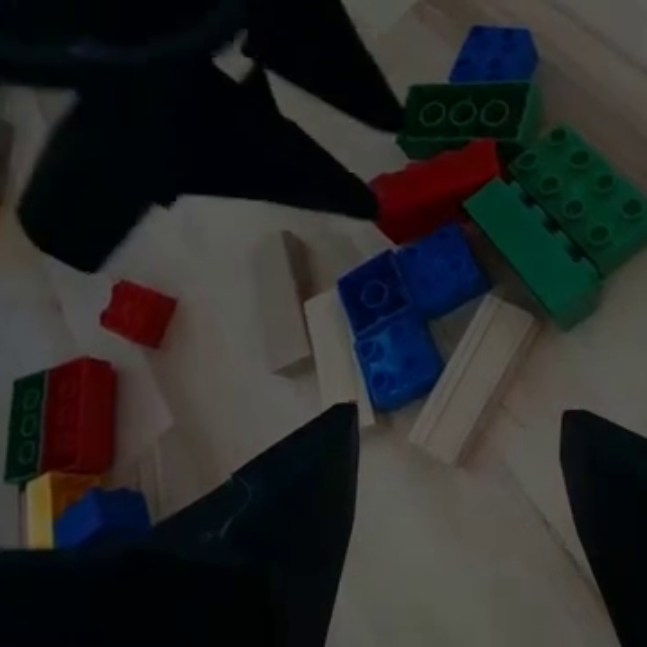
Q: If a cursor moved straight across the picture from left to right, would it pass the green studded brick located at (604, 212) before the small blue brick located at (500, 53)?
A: no
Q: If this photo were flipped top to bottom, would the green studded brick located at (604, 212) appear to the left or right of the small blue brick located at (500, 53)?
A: right
